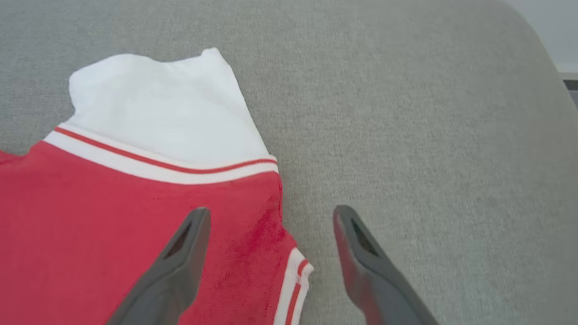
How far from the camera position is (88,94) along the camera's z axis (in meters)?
0.231

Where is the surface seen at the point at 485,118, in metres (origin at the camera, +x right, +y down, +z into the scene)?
(0.167, -0.037, 0.271)

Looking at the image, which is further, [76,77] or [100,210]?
[76,77]

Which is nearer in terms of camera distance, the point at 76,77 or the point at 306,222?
the point at 306,222

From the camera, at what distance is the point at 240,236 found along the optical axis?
7.59 inches

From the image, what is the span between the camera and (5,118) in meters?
0.234

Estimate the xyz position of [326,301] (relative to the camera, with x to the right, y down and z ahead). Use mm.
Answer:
(24, 87, 186)

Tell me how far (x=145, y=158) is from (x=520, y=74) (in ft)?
1.131

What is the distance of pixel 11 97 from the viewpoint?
24.4 cm

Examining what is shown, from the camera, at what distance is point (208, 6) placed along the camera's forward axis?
12.44 inches

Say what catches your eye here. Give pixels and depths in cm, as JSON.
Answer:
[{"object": "garment", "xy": [5, 241], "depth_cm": 18.8}]

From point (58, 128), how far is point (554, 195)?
37.7 centimetres

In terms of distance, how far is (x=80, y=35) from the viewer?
0.284m

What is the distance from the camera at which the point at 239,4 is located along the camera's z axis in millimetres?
320

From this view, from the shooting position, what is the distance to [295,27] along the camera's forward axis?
30.7 cm

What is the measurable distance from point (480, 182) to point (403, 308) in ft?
0.683

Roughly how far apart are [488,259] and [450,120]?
0.116 meters

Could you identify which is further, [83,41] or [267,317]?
[83,41]
